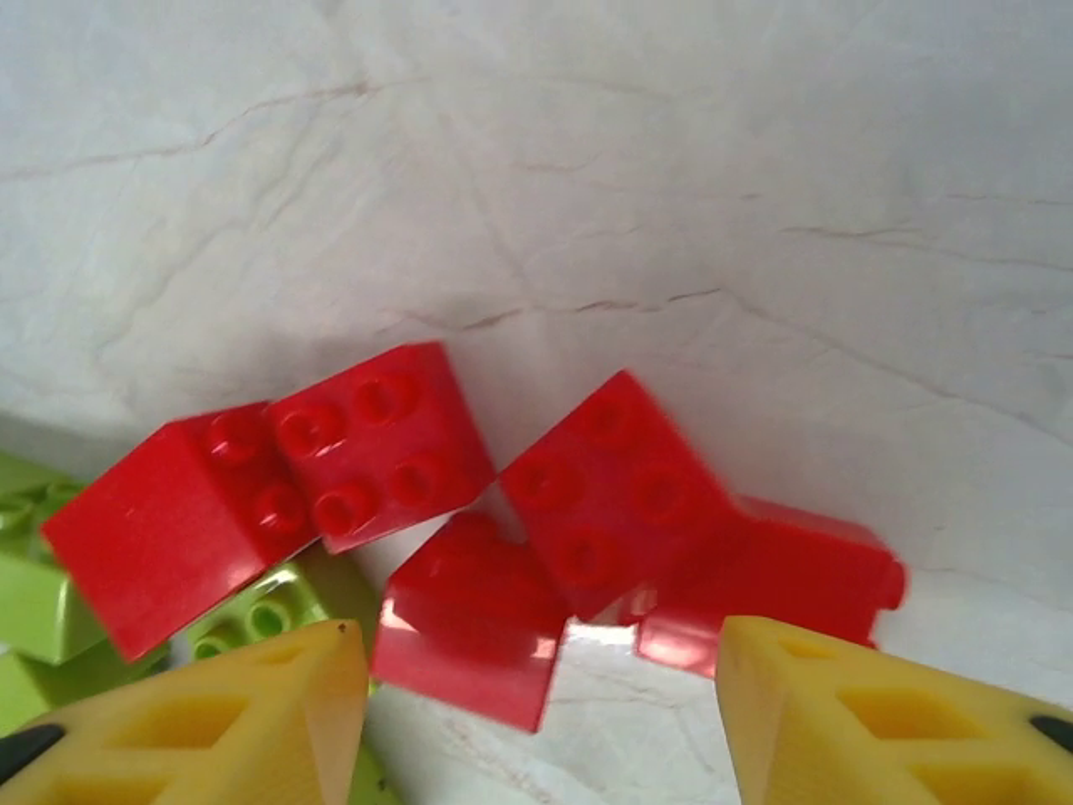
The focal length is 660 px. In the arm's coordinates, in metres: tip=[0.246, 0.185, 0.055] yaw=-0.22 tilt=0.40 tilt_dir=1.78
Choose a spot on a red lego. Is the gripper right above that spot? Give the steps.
Red lego: pixel (381, 445)
Going straight down, the gripper lands at: (555, 607)
Error right in the image ≈ -0.033 m
Error up in the image ≈ 0.025 m
Image right, in the arm's axes = (cos(yaw), sin(yaw)) = (cos(-0.22), sin(-0.22)) = (0.976, -0.218)
Image up, in the arm's axes = (-sin(yaw), cos(yaw)) = (0.218, 0.976)
Move = error right × image right + error up × image up = -0.033 × (0.976, -0.218) + 0.025 × (0.218, 0.976) = (-0.027, 0.032) m
Target = tip + move = (0.246, 0.185) + (-0.027, 0.032) = (0.219, 0.217) m
Length of the move = √((-0.027)² + 0.032²) = 0.042 m
Lined up (within 0.02 m)? 0.042 ≥ 0.02, so no
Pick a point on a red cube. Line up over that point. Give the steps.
Red cube: pixel (475, 616)
Going straight down, the gripper lands at: (555, 607)
Error right in the image ≈ -0.013 m
Error up in the image ≈ -0.002 m
Image right, in the arm's axes = (cos(yaw), sin(yaw)) = (cos(-0.22), sin(-0.22)) = (0.976, -0.218)
Image up, in the arm's axes = (-sin(yaw), cos(yaw)) = (0.218, 0.976)
Move = error right × image right + error up × image up = -0.013 × (0.976, -0.218) + (-0.002) × (0.218, 0.976) = (-0.013, 0.001) m
Target = tip + move = (0.246, 0.185) + (-0.013, 0.001) = (0.233, 0.186) m
Length of the move = √((-0.013)² + 0.001²) = 0.013 m
Lined up already (within 0.02 m)? 0.013 < 0.02, so yes
